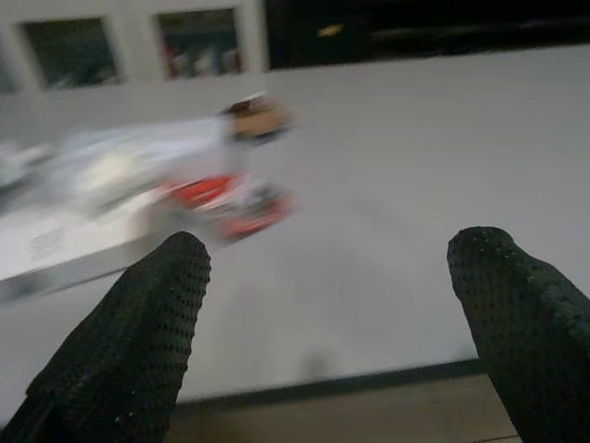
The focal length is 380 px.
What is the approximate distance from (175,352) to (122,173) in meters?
0.239

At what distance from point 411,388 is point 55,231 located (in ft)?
0.840

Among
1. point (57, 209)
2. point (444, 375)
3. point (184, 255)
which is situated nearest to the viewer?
point (184, 255)

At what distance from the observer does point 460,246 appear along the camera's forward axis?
9.5 cm

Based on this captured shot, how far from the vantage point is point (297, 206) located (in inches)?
12.75

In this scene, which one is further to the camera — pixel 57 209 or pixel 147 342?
pixel 57 209

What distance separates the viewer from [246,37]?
105.5 centimetres

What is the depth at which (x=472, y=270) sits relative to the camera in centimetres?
8.9

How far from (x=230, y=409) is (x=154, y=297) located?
0.148 m

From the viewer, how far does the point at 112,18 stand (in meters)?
0.982

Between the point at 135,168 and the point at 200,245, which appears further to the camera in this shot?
the point at 135,168

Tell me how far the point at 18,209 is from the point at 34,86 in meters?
0.914

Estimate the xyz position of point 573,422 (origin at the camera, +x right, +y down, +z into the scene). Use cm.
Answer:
(4.4, 3.2, 5.9)

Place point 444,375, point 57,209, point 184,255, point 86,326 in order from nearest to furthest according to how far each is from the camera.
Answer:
point 86,326 < point 184,255 < point 444,375 < point 57,209

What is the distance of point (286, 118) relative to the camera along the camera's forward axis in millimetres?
484

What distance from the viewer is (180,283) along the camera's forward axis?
3.13 inches

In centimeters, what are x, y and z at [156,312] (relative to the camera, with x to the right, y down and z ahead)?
(-2.6, 1.6, 6.8)

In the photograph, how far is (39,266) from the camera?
0.806ft

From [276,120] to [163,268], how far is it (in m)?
0.415

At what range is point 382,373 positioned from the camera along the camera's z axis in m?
0.192

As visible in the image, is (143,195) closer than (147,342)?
No

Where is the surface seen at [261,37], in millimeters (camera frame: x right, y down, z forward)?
(-102, -529, 1060)
